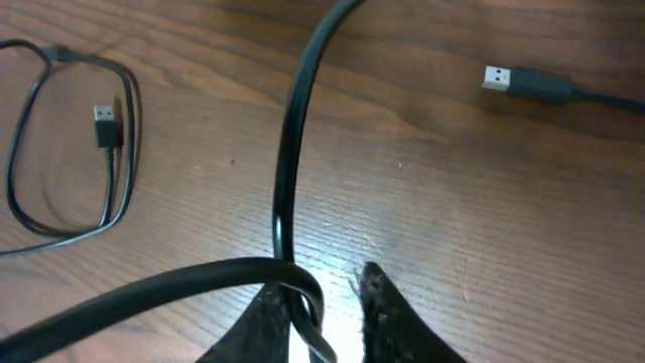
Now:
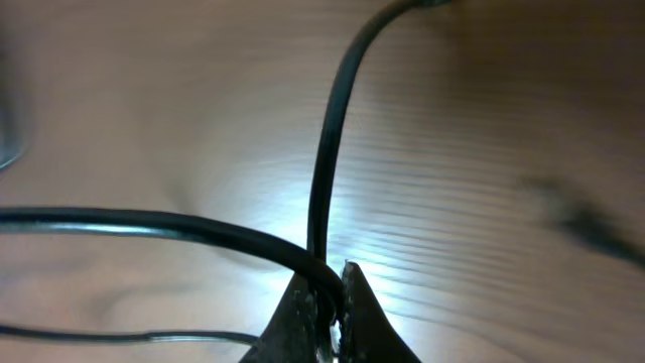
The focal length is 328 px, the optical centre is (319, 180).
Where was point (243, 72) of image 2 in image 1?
[368, 195]
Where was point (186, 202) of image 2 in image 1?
hidden
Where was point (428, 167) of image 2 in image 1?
[521, 319]
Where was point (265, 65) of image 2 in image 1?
[389, 194]
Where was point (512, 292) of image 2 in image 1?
out of view
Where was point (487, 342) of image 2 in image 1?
out of view
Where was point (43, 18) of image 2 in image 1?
[217, 116]
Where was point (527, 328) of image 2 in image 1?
out of view
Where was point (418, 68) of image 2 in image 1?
[526, 231]
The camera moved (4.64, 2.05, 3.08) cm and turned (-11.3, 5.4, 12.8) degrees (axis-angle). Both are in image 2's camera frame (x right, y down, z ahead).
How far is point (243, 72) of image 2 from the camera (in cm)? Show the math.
Same point in image 1: (368, 195)
Lens distortion: small
Without the rotation = (368, 195) rotated by (11.3, -5.4, -12.8) degrees = (332, 123)
Disparity in x = 332 − 243 = 89 px
Pixels from centre = 332 − 319 = 13 px
Depth = (focal length × move right − pixels from centre × move ahead) ÷ disparity = (328 × 4.64 − 13 × 3.08) ÷ 89 = (1521.92 − 40.04) ÷ 89 = 1481.88 ÷ 89 = 16.7 cm
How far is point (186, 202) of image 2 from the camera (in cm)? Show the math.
Same point in image 1: hidden, so can't triangulate
Depth by eye ≈ 18.7 cm
